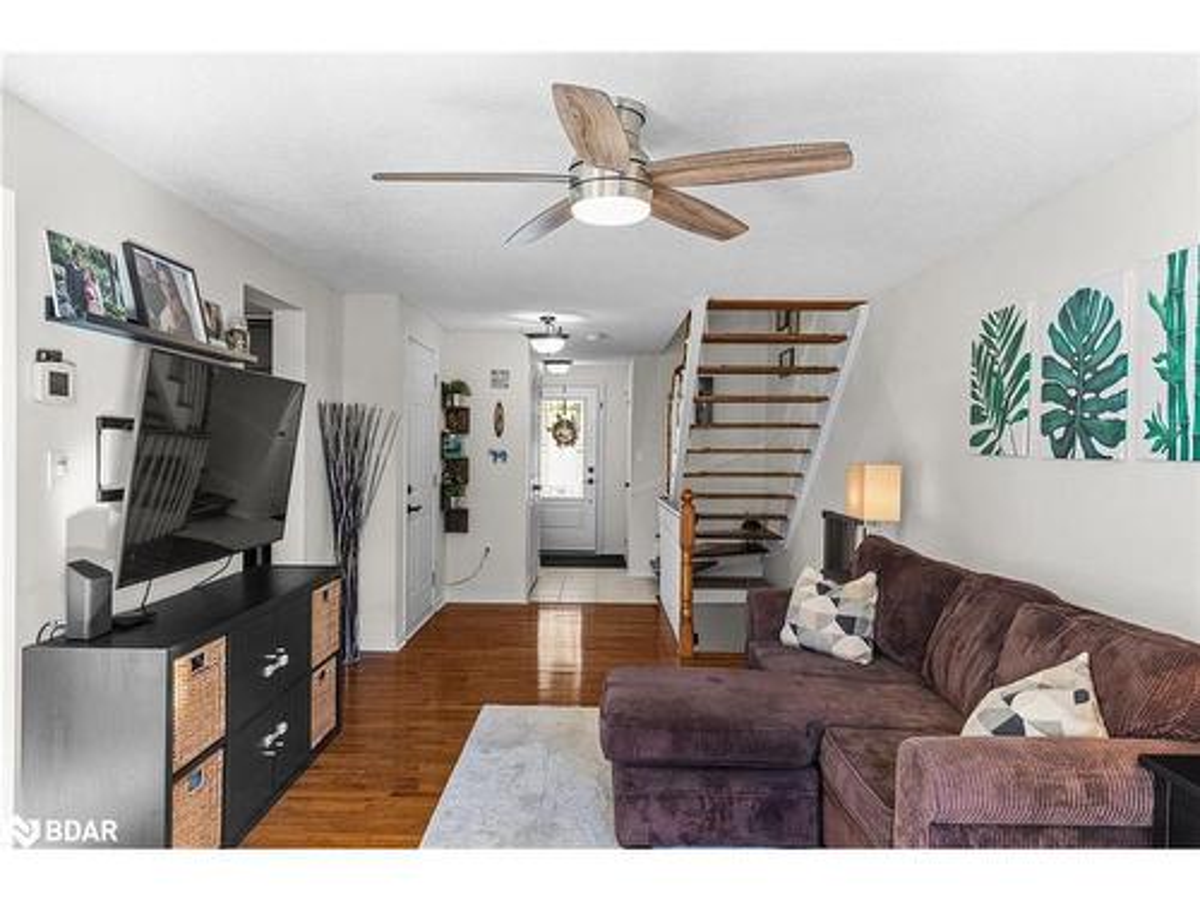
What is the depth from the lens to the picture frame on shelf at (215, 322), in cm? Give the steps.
Edge pixels: (211, 300), (216, 343)
Actual size across the view ≈ 18.9 cm
Apparent size = sqrt((216 - 211)^2 + (343 - 300)^2) = 43 px
Focal length ≈ 760 px
Distance from the camera = focal length * actual size / apparent size = 760 * 18.9 / 43 = 334.0 cm
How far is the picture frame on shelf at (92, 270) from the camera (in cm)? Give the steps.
Edge pixels: (65, 234), (65, 318)
Actual size across the view ≈ 26.4 cm
Apparent size = 318 - 234 = 84 px
Distance from the camera = focal length * actual size / apparent size = 760 * 26.4 / 84 = 238.9 cm
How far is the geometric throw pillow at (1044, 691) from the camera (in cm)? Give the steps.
Edge pixels: (961, 730), (1097, 697)
Actual size across the view ≈ 36.3 cm
Apparent size = sqrt((1097 - 961)^2 + (730 - 697)^2) = 140 px
Distance from the camera = focal length * actual size / apparent size = 760 * 36.3 / 140 = 197.1 cm
